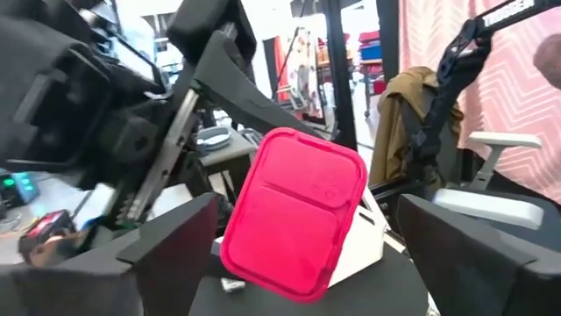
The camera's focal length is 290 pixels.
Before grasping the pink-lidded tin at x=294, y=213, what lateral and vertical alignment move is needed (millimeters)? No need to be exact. 6 left and 4 down
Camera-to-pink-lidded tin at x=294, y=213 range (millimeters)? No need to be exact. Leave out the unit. 115
